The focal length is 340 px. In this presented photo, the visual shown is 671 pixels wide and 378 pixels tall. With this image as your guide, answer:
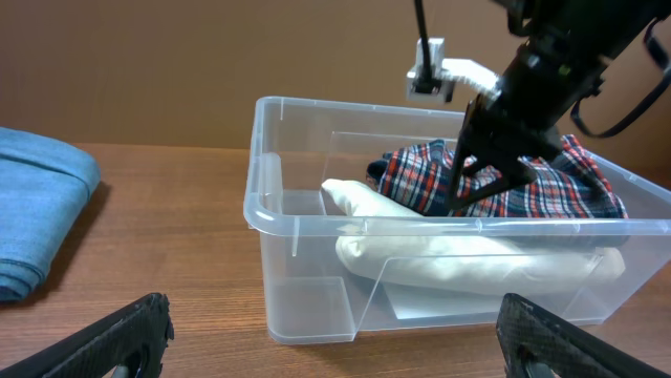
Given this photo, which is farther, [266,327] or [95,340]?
[266,327]

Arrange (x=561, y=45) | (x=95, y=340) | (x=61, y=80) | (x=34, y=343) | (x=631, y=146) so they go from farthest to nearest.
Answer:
(x=631, y=146) > (x=61, y=80) > (x=34, y=343) > (x=561, y=45) > (x=95, y=340)

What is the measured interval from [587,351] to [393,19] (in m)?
0.562

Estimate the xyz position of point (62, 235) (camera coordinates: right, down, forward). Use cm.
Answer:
(-26.6, 4.4, 32.7)

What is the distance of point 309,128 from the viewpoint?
16.30 inches

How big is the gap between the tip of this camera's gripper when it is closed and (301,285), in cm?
13.7

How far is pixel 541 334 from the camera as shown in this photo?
0.247 ft

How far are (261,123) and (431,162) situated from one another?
0.170m

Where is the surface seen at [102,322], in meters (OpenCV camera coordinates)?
(-0.051, 0.029, 0.073)

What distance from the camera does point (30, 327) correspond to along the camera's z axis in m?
0.263

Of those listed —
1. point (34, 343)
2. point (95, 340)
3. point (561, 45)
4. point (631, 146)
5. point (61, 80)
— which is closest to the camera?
point (95, 340)

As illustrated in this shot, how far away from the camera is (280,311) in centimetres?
24.3

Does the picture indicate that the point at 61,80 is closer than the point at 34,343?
No

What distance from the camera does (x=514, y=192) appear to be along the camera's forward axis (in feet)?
1.062

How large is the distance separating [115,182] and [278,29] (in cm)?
32.0

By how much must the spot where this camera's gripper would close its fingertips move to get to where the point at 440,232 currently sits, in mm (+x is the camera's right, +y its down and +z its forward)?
(63, -8, 109)

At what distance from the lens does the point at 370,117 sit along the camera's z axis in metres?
0.427

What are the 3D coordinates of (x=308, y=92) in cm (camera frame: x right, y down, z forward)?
(-4.7, -16.4, 57.6)

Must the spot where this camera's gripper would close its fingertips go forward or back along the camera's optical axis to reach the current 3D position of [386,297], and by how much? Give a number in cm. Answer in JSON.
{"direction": "forward", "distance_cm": 16.5}

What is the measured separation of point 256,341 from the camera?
0.277 metres

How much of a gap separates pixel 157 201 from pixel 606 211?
493 millimetres

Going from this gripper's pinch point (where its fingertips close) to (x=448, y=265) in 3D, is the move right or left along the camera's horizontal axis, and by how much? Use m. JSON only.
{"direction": "right", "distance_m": 0.078}

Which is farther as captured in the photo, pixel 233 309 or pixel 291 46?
pixel 291 46

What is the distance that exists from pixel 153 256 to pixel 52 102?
0.363 m

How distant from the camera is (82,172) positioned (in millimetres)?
395

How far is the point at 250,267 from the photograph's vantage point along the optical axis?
1.151 feet

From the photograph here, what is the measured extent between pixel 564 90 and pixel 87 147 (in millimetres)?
635
